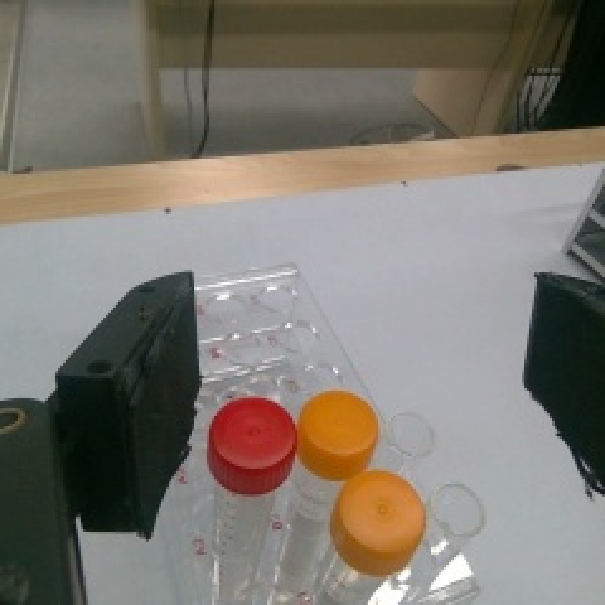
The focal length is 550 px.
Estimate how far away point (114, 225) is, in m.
0.381
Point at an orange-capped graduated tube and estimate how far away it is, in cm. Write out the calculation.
Location: (379, 510)
Opposite edges: (330, 533), (414, 550)
Size in pixels = √((414 − 330)² + (550 − 533)²) = 86 px
True size ≈ 1.9 cm
Depth = focal length × true size ÷ size in pixels = 550 × 1.9 ÷ 86 = 12.2 cm
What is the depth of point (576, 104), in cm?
143.5
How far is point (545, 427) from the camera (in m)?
0.297
